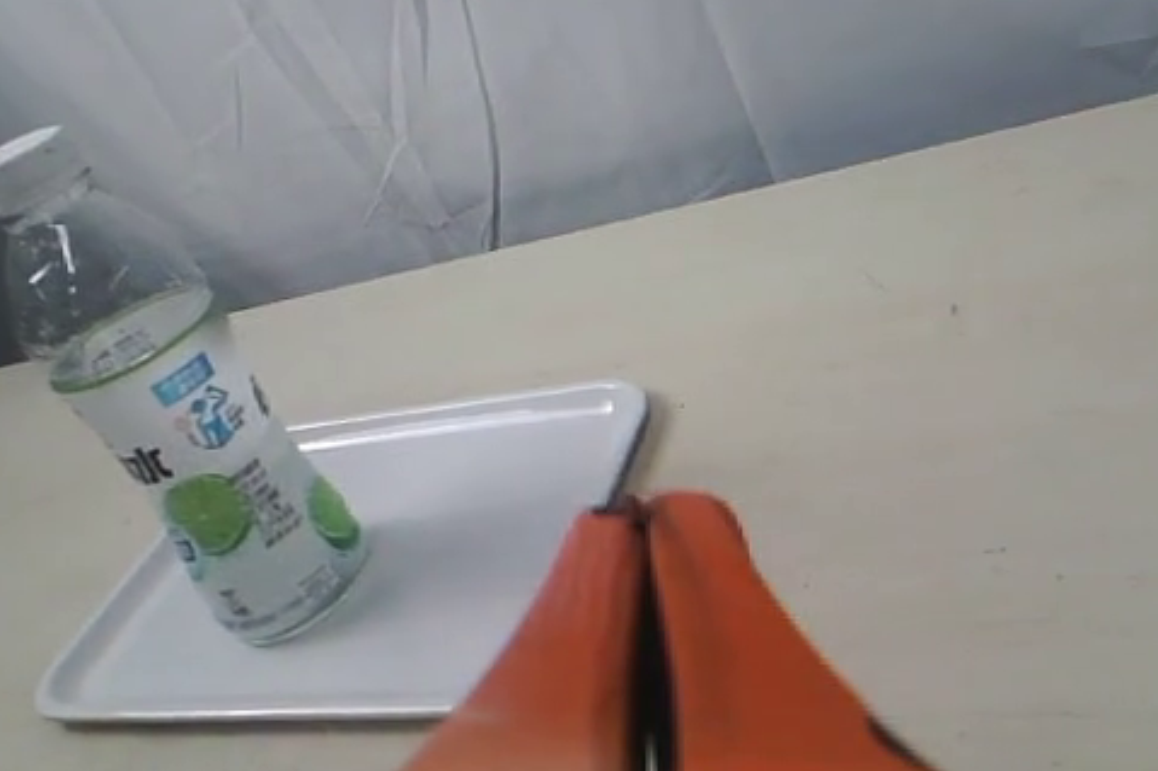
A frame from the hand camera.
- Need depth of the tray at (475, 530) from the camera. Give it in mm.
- The tray at (475, 530) sits 534 mm from the camera.
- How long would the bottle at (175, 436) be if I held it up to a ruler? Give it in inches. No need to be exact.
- At full length, the bottle at (175, 436) measures close to 9 in.
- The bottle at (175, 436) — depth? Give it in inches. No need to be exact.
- The bottle at (175, 436) has a depth from the camera of 18 in.
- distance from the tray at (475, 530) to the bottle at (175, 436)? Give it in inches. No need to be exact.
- Going straight from the tray at (475, 530) to the bottle at (175, 436) covers 5 in.
